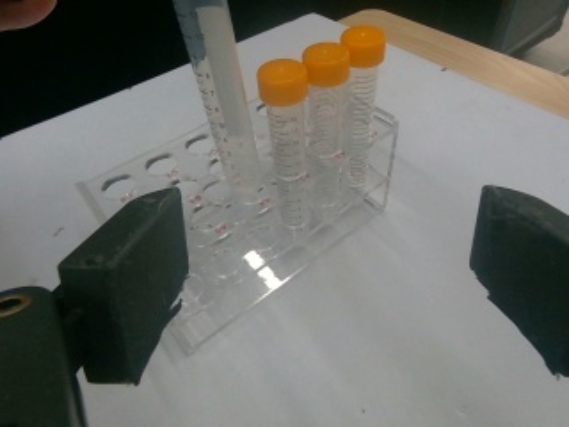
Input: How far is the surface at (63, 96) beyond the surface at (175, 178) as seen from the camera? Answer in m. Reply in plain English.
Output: The surface at (63, 96) is farther by 0.282 metres.
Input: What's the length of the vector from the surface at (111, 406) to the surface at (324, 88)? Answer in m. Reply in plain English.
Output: That's roughly 0.184 metres.
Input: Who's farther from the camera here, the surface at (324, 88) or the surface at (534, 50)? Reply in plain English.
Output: The surface at (534, 50) lies farther out.
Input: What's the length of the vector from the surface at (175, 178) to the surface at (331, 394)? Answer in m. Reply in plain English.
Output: Around 0.132 metres, point to point.
